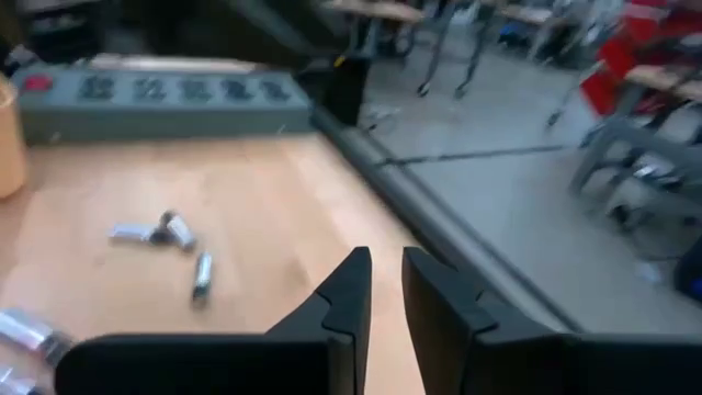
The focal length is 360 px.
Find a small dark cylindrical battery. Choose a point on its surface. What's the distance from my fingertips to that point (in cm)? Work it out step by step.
Where the fingertips would meet: pixel (386, 259), depth ≈ 10.9 cm
Small dark cylindrical battery: pixel (203, 269), depth ≈ 25.6 cm
Forward = object depth − fingertip depth = 25.6 − 10.9 = 14.7 cm
Right of the fingertips ≈ -11.7 cm
Down from the fingertips ≈ 3.2 cm
Total distance = √(forward² + right² + down²) = √(14.7² + (-11.7)² + 3.2²) = 19.1 cm
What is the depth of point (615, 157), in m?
2.413
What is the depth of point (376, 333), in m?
0.248
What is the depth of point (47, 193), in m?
0.303
